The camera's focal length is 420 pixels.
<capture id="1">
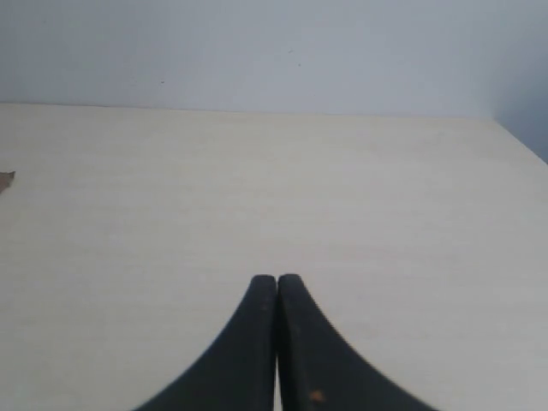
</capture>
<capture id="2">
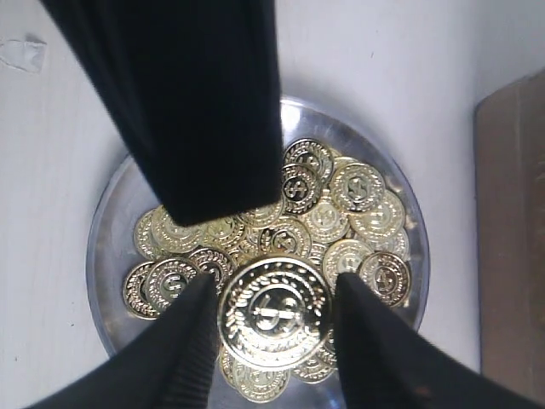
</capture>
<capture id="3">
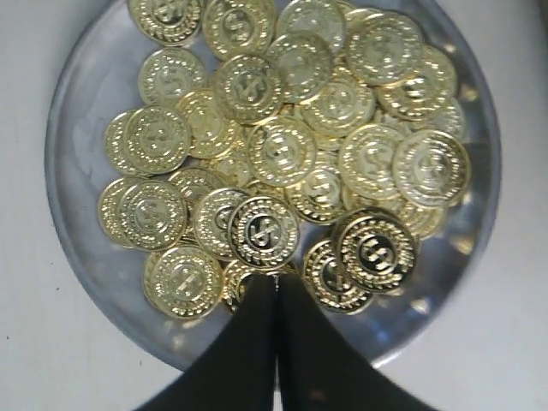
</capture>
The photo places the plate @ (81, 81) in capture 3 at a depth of 20.3 cm.
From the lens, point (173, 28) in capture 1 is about 59.3 cm away.
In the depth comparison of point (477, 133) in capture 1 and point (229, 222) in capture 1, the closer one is point (229, 222) in capture 1.
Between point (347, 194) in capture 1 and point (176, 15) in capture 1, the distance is 34.1 cm.
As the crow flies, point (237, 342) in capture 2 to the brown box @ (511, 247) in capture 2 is 18.3 cm.
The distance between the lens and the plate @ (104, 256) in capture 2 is 24.8 cm.
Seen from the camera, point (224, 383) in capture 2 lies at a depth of 24.3 cm.
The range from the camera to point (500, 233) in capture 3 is 18.5 cm.
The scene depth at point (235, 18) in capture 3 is 19.7 cm.
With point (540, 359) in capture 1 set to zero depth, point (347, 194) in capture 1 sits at 16.8 cm.
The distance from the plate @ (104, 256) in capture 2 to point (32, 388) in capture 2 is 8.4 cm.
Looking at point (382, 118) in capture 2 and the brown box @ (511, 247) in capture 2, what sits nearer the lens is the brown box @ (511, 247) in capture 2.
